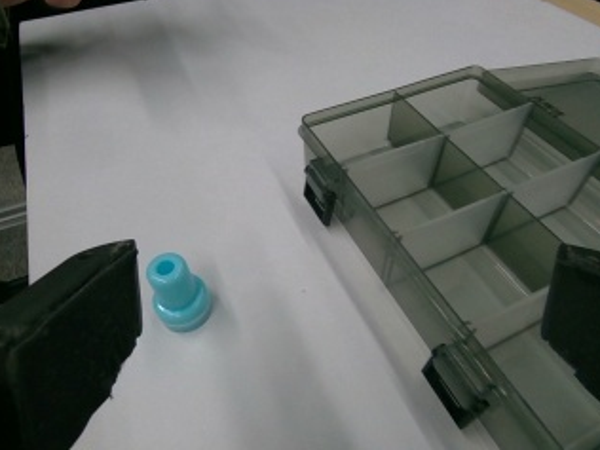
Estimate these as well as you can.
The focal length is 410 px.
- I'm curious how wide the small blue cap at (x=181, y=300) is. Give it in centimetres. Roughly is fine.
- 2 cm.
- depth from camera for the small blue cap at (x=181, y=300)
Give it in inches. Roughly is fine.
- 7 in.
